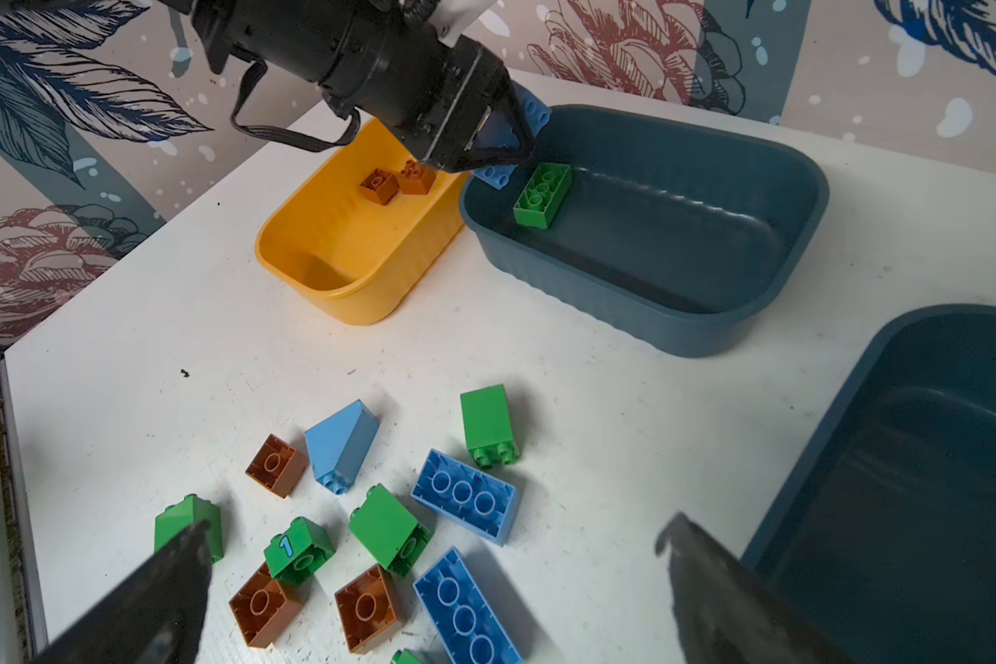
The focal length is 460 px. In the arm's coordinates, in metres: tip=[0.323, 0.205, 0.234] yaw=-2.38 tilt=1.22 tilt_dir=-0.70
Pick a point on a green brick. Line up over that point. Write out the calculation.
Green brick: at (299, 550)
Going straight down, the gripper lands at: (550, 656)
Gap right in the image ≈ -0.148 m
Gap up in the image ≈ 0.053 m
Image right, in the arm's axes = (cos(yaw), sin(yaw)) = (cos(-2.38), sin(-2.38)) = (-0.724, -0.690)
Image up, in the arm's axes = (-sin(yaw), cos(yaw)) = (0.690, -0.724)
Move = gap right × image right + gap up × image up = -0.148 × (-0.724, -0.690) + 0.053 × (0.690, -0.724) = (0.144, 0.064) m
New position = tip + move = (0.323, 0.205) + (0.144, 0.064) = (0.467, 0.269) m
Length of the move = √(0.144² + 0.064²) = 0.158 m
Lined up already (within 0.02 m)? 0.158 ≥ 0.02, so no
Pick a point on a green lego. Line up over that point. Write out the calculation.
Green lego: at (385, 526)
Going straight down, the gripper lands at: (550, 656)
Gap right in the image ≈ -0.089 m
Gap up in the image ≈ 0.062 m
Image right, in the arm's axes = (cos(yaw), sin(yaw)) = (cos(-2.38), sin(-2.38)) = (-0.724, -0.690)
Image up, in the arm's axes = (-sin(yaw), cos(yaw)) = (0.690, -0.724)
Move = gap right × image right + gap up × image up = -0.089 × (-0.724, -0.690) + 0.062 × (0.690, -0.724) = (0.107, 0.017) m
New position = tip + move = (0.323, 0.205) + (0.107, 0.017) = (0.430, 0.222) m
Length of the move = √(0.107² + 0.017²) = 0.108 m
Lined up already (within 0.02 m)? 0.108 ≥ 0.02, so no
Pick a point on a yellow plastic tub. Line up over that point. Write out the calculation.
Yellow plastic tub: at (349, 250)
Going straight down, the gripper lands at: (550, 656)
Gap right in the image ≈ -0.161 m
Gap up in the image ≈ 0.333 m
Image right, in the arm's axes = (cos(yaw), sin(yaw)) = (cos(-2.38), sin(-2.38)) = (-0.724, -0.690)
Image up, in the arm's axes = (-sin(yaw), cos(yaw)) = (0.690, -0.724)
Move = gap right × image right + gap up × image up = -0.161 × (-0.724, -0.690) + 0.333 × (0.690, -0.724) = (0.346, -0.130) m
New position = tip + move = (0.323, 0.205) + (0.346, -0.130) = (0.669, 0.075) m
Length of the move = √(0.346² + (-0.130)²) = 0.370 m
Lined up already (within 0.02 m)? 0.370 ≥ 0.02, so no
